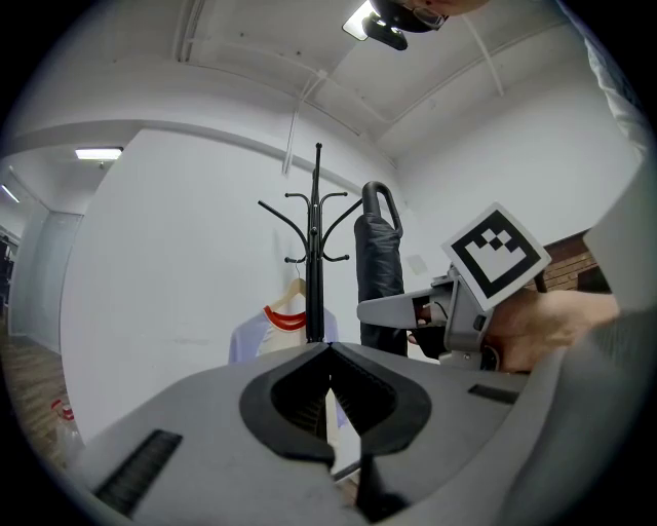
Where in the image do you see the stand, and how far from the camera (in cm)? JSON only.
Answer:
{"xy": [317, 256], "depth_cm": 48.9}

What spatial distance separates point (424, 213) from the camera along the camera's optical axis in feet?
5.060

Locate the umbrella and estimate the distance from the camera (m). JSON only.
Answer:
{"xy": [380, 262], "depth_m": 0.196}

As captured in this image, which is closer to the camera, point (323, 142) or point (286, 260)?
point (286, 260)

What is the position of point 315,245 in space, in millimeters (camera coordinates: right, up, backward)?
(-45, 56, -497)

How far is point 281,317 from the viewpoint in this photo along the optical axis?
428 mm

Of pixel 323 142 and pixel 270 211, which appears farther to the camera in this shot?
pixel 323 142

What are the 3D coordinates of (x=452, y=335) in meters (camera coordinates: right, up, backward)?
(0.092, -0.055, -0.092)

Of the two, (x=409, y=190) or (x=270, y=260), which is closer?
(x=270, y=260)

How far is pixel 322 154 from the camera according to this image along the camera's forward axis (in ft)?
3.733

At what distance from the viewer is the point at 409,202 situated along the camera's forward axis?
67.62 inches

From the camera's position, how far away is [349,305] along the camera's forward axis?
3.030 ft

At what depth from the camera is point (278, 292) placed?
69.9 centimetres

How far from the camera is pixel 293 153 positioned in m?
0.942

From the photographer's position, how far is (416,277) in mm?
1499

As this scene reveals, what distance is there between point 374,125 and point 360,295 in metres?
2.521

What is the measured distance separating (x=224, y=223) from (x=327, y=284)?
2.053ft

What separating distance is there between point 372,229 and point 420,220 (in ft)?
5.656

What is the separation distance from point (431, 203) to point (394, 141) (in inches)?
41.97
